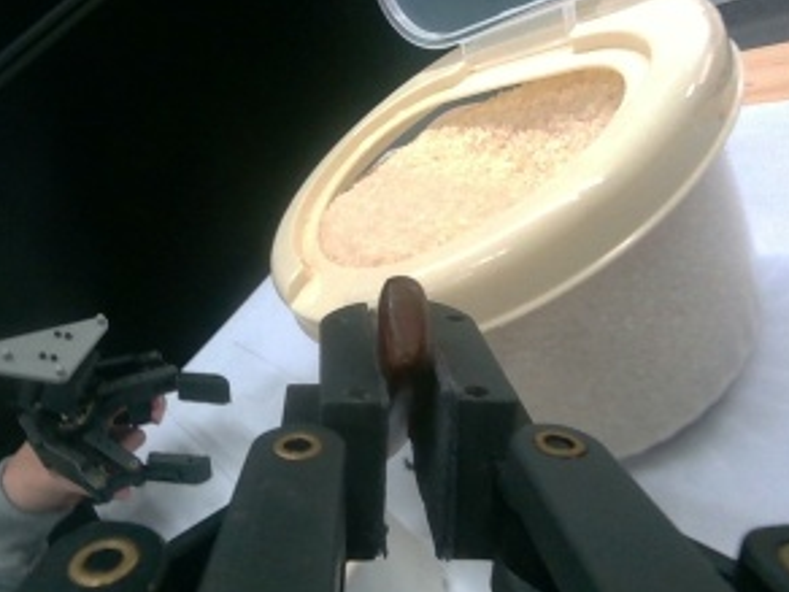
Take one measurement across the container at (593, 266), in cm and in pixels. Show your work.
Physical span ≈ 19.6 cm
Edge pixels: (370, 113), (750, 261)
Apparent span = √((750 − 370)² + (261 − 113)²) = 408 px
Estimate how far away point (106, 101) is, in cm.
112.7
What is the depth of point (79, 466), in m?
0.376
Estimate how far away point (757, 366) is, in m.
0.261
